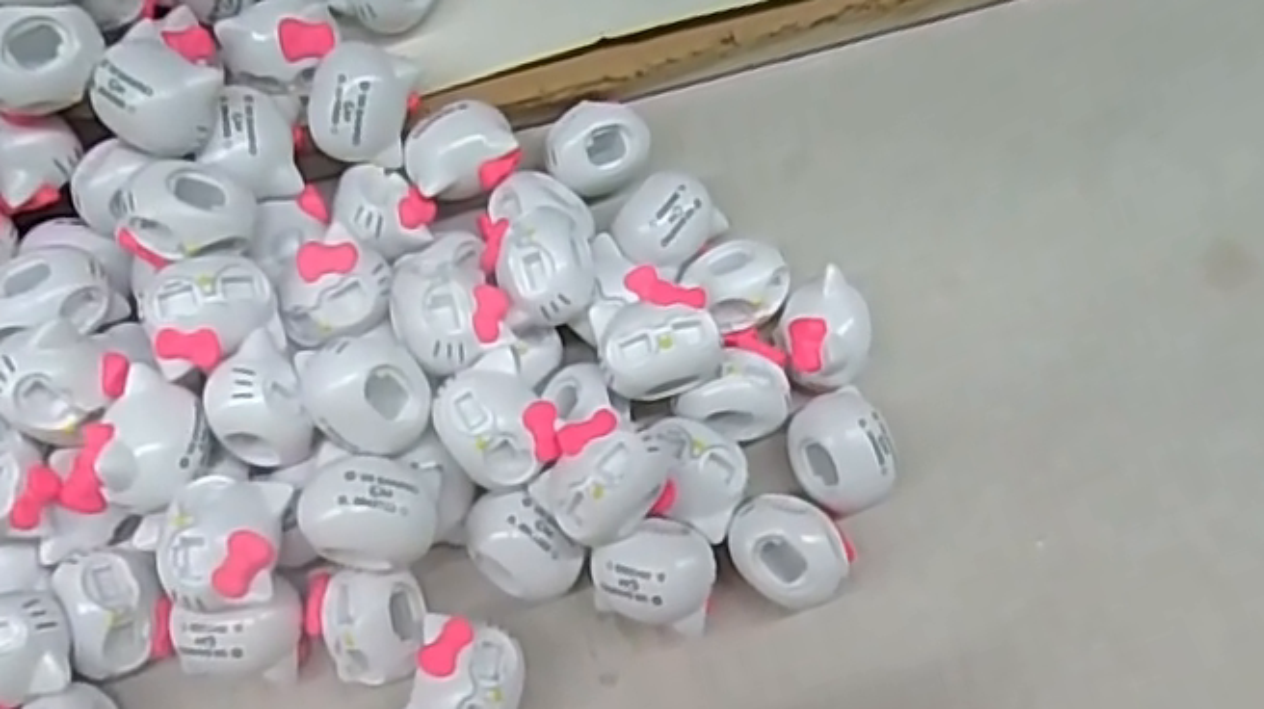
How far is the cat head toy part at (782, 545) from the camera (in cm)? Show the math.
Edges: (728, 551), (852, 551)
Real size ≈ 2.6 cm
Size in pixels = 852 - 728 = 124 px
Focal length ≈ 1080 px
Depth = focal length × real size / size in pixels = 1080 × 2.6 / 124 = 22.6 cm
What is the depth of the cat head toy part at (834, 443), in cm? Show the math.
Edges: (842, 387), (841, 515)
Real size ≈ 2.8 cm
Size in pixels = √((842 - 841)² + (515 - 387)²) = 128 px
Depth = focal length × real size / size in pixels = 1080 × 2.8 / 128 = 23.6 cm
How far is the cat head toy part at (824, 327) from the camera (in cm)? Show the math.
Edges: (828, 264), (828, 391)
Real size ≈ 2.9 cm
Size in pixels = 391 - 264 = 127 px
Depth = focal length × real size / size in pixels = 1080 × 2.9 / 127 = 24.7 cm
